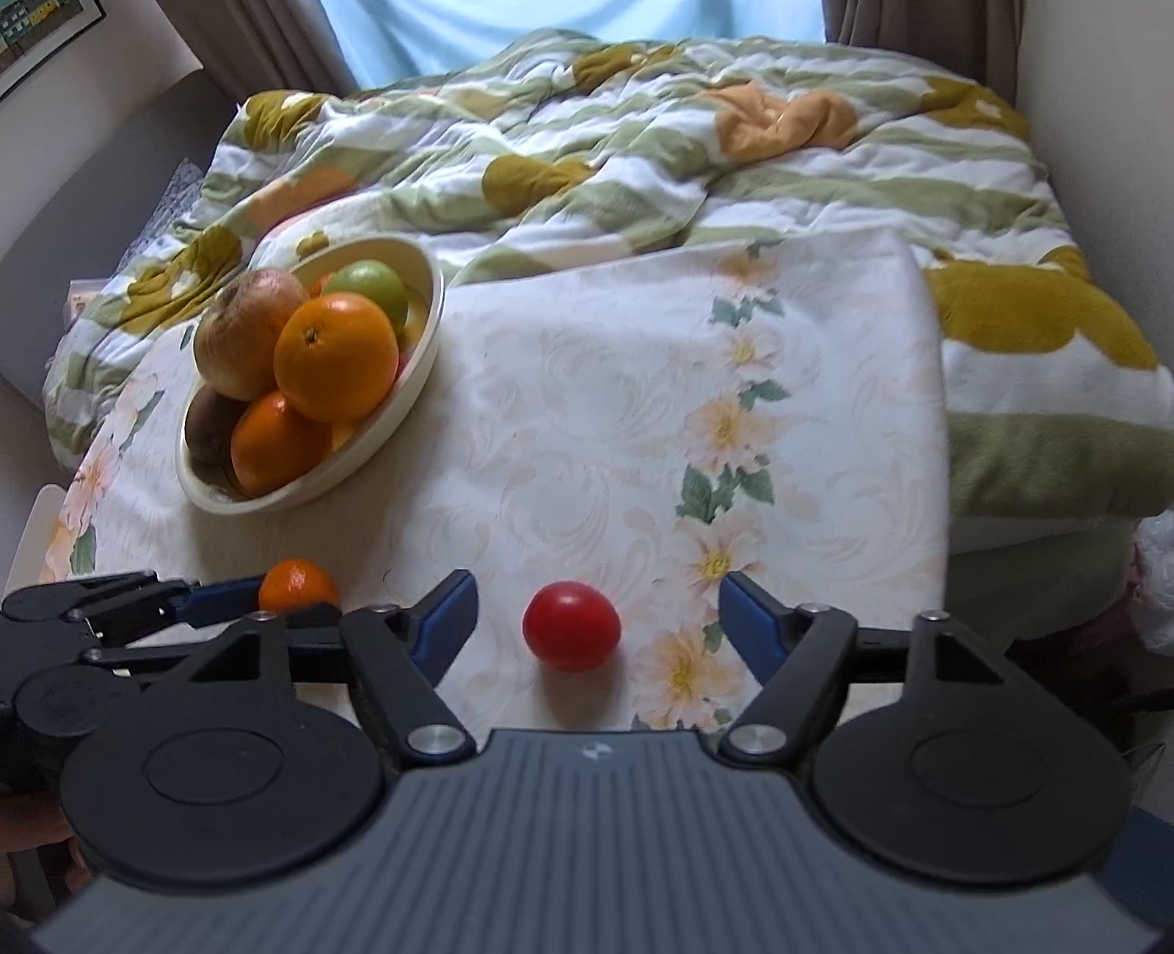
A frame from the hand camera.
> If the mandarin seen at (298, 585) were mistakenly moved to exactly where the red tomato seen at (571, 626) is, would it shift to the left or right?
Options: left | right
right
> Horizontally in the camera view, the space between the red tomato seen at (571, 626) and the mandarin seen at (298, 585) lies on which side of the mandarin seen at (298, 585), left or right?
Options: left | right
right
